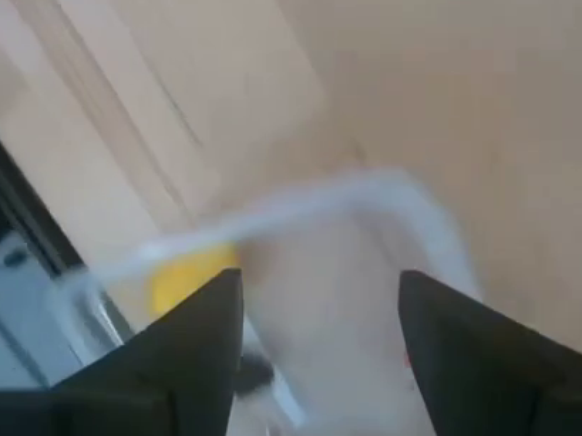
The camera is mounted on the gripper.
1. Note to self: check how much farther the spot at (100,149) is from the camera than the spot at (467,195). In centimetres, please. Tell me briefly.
5.4 cm more distance.
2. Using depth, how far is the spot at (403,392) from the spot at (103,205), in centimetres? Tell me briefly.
Roughly 18.7 cm in a straight line.
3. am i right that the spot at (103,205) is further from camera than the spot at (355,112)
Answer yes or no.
Yes
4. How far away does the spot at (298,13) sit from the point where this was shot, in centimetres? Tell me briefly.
It's 18.1 cm away.
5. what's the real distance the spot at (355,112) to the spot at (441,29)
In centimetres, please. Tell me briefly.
Best guess: 4.4 cm.
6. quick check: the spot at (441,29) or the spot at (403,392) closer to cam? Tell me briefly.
The closer one is the spot at (441,29).
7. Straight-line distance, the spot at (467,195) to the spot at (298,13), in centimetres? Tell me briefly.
~9.9 cm
